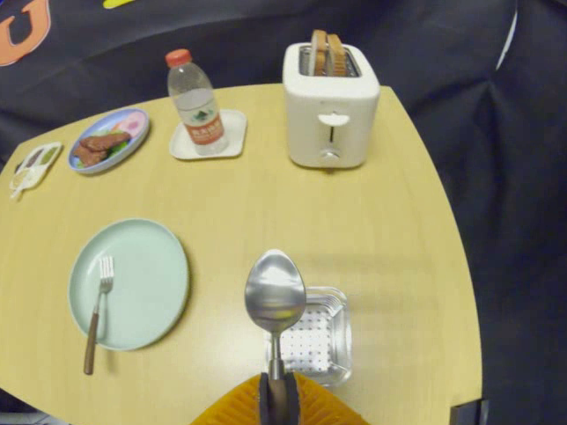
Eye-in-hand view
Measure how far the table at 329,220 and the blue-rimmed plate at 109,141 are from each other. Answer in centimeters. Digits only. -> 48
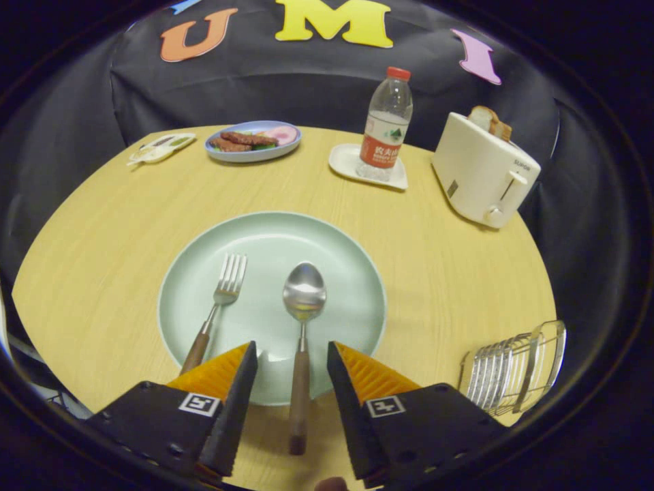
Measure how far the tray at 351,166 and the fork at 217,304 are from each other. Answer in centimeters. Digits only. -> 34
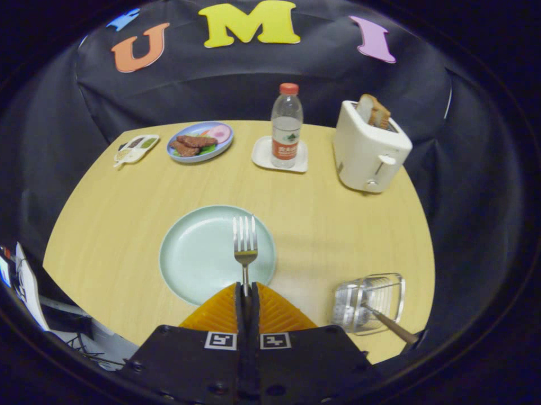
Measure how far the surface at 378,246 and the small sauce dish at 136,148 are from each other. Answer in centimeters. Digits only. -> 77
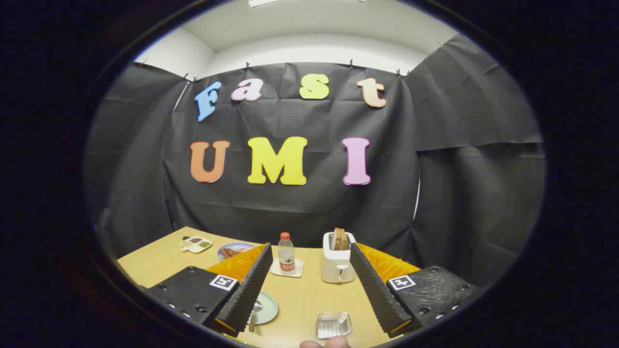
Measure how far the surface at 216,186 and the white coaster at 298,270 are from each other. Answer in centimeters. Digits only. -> 72
